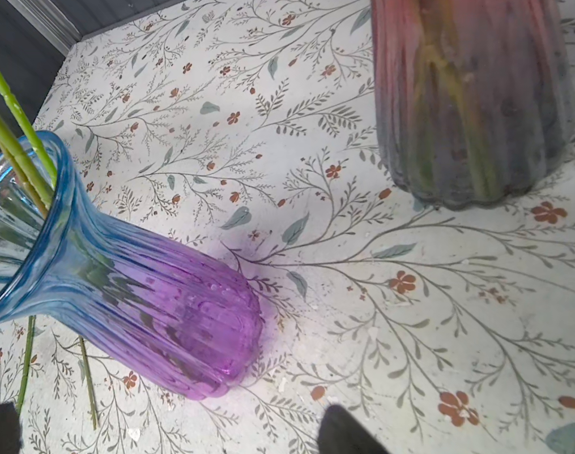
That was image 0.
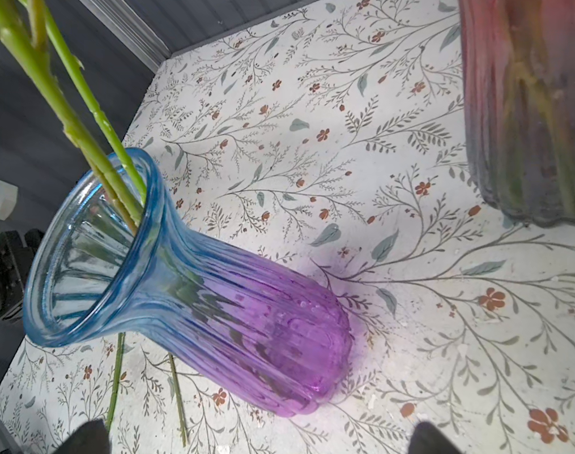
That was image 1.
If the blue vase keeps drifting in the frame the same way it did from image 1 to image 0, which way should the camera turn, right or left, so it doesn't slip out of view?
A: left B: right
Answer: A
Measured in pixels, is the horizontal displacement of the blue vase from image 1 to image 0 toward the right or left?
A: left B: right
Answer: A
